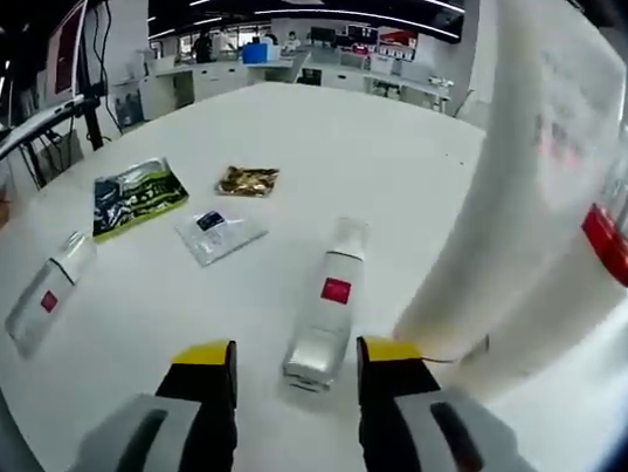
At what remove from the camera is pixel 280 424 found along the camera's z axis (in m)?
0.100

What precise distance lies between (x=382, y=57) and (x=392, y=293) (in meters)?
2.988

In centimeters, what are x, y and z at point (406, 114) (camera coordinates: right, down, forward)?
(28.7, -36.6, 64.7)

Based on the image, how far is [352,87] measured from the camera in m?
1.923

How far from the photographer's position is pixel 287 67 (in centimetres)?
194.9

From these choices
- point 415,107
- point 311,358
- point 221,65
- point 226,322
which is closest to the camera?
point 311,358

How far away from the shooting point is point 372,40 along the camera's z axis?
3.594 m

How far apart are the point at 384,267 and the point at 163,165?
306 mm

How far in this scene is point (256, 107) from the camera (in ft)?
1.769

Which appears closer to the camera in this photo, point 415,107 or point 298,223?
point 298,223

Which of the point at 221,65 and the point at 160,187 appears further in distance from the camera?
the point at 221,65

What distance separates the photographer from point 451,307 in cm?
8.1

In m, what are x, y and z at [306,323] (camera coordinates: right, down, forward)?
(-0.003, 0.046, 0.122)

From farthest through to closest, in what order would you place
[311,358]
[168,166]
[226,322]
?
[168,166] > [226,322] > [311,358]

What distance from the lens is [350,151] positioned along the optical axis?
0.354 meters

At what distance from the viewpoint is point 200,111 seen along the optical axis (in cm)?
51.3

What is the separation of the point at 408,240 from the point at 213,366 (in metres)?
0.191

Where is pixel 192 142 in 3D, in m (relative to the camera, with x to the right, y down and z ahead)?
(-0.201, -0.157, 0.355)

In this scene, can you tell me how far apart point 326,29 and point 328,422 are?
5.472 meters

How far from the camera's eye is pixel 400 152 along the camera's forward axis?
0.378 metres

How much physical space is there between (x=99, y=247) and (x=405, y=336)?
260 mm

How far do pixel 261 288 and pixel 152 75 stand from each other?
12.225 ft

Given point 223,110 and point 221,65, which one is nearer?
point 223,110
